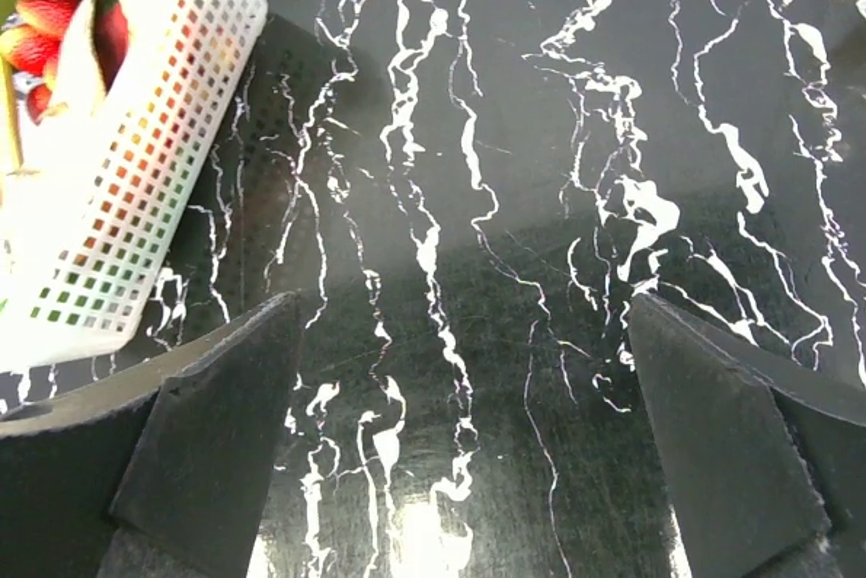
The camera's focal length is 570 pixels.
Input: Is the white basket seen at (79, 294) on the left or right of the gripper as seen in the photo? Tell me briefly.
Output: Left, that's it.
Input: How far ahead, along the approach direction, is the white basket from the gripper fingers? Give it in meters. Tell me briefly.
Output: Approximately 0.093 meters.
